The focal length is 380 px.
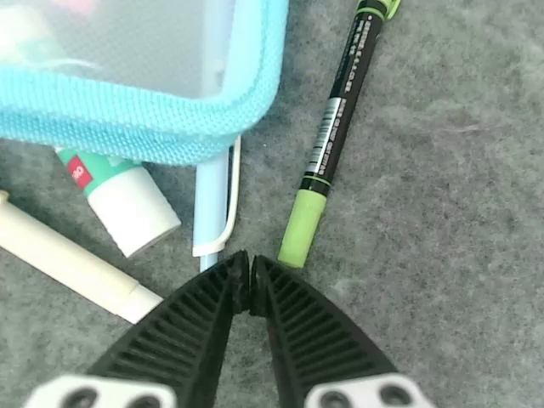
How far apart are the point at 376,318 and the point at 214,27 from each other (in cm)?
12.2

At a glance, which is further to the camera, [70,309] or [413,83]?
[413,83]

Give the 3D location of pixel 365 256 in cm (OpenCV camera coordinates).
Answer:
(3.2, 1.9, 14.2)

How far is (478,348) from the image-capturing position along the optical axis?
0.145 meters

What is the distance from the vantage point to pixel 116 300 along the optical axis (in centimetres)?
12.7

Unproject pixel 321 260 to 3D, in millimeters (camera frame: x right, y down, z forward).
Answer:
(15, 21, 140)

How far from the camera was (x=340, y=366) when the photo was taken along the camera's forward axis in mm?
83

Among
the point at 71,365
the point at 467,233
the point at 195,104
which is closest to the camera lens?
the point at 195,104

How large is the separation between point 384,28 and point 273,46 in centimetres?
5.8

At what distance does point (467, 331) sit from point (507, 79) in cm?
10.1

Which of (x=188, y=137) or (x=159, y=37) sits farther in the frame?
(x=159, y=37)

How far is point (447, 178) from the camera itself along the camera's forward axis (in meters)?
0.148

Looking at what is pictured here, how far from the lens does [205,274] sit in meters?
0.115

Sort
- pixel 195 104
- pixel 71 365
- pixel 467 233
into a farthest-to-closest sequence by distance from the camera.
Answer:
pixel 467 233 > pixel 71 365 > pixel 195 104

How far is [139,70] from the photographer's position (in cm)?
13.8

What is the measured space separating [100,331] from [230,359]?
45 mm

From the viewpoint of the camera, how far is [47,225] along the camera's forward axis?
0.130m

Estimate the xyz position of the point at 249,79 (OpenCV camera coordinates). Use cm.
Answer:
(-0.9, -3.7, 11.2)

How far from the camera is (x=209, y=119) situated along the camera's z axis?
106 mm

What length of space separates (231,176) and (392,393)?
0.287 ft

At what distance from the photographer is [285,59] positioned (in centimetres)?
14.4

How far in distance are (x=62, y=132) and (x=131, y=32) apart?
52mm

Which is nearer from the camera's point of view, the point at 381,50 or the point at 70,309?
the point at 70,309
